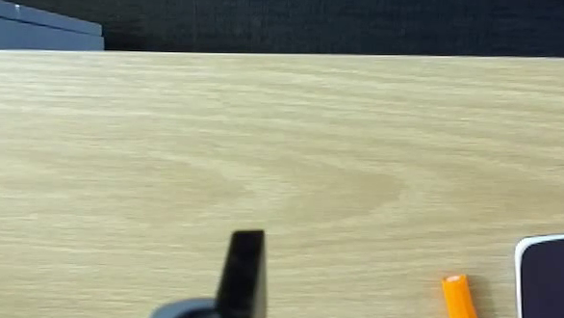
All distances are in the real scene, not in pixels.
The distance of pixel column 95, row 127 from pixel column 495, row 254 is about 11.2 in.
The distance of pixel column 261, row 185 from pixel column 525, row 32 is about 35.6 in.
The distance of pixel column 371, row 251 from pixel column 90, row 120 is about 8.3 in.
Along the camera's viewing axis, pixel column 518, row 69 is 18.0 in out.
